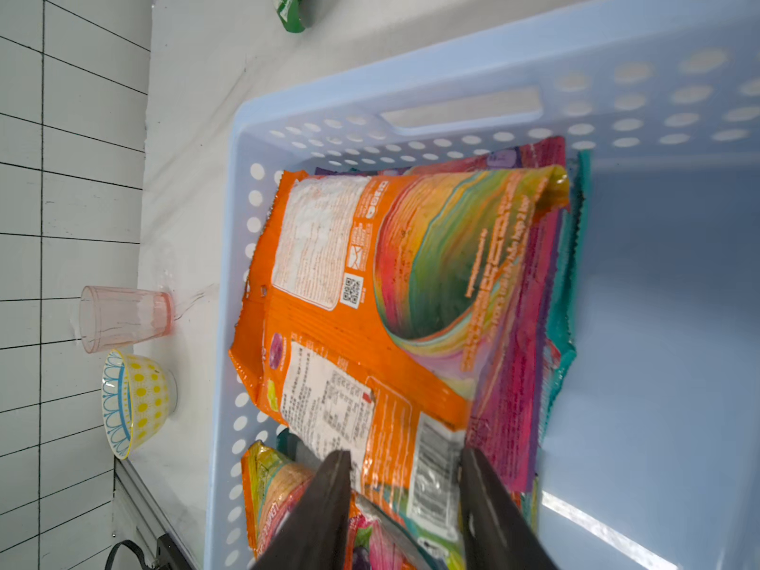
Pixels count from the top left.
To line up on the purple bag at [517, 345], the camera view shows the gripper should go up.
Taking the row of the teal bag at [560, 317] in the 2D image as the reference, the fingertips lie below it.
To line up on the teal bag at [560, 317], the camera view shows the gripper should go up.
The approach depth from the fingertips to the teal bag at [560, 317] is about 5.5 centimeters.
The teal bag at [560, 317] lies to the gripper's right.
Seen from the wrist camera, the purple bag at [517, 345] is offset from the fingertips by 3.9 centimeters to the right.
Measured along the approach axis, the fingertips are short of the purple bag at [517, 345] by 2.9 centimeters.
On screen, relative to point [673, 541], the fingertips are higher.
